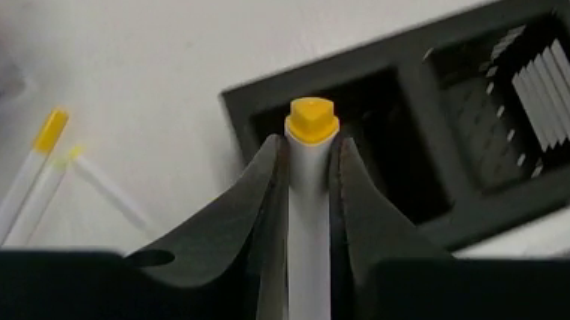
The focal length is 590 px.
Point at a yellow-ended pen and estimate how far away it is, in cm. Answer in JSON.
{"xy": [313, 123], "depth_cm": 14.1}
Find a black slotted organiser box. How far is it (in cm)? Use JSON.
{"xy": [485, 118], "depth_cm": 39.8}
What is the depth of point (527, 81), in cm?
35.7
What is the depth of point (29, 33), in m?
0.419
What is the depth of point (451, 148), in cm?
28.2
